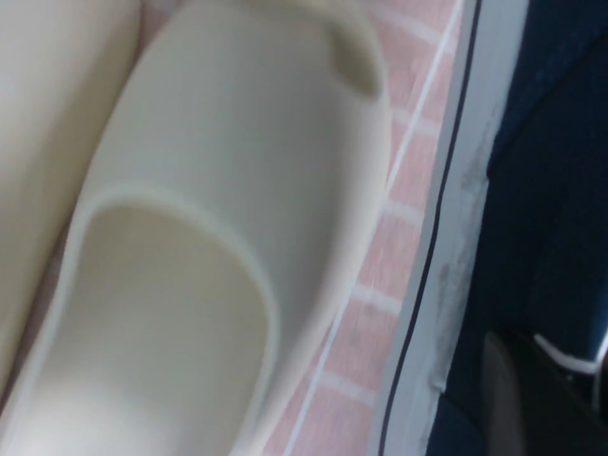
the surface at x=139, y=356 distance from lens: 23 cm.
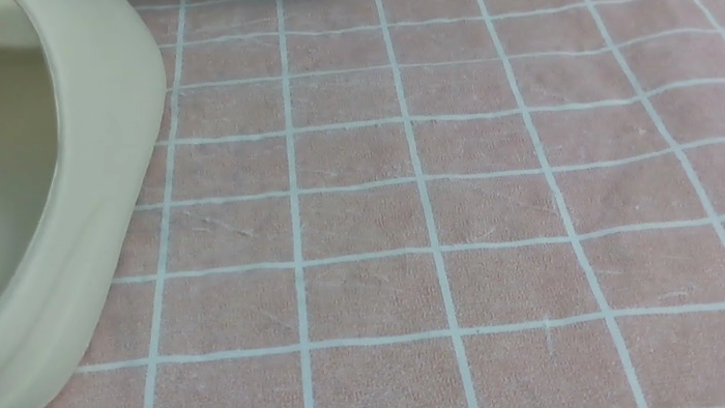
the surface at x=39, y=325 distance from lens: 27 cm.
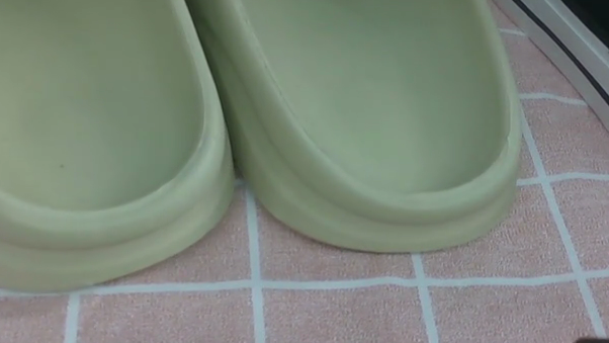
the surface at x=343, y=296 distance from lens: 29 cm.
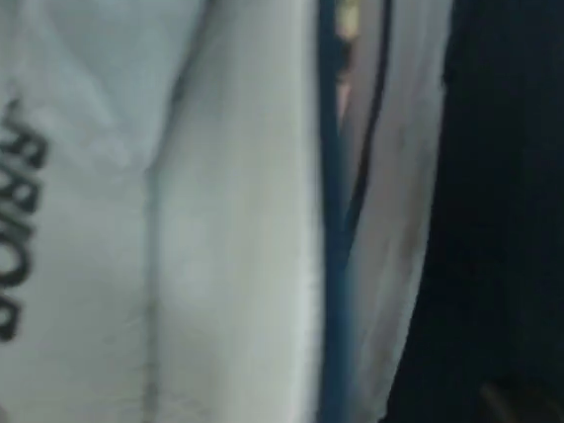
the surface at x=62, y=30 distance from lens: 14 cm.
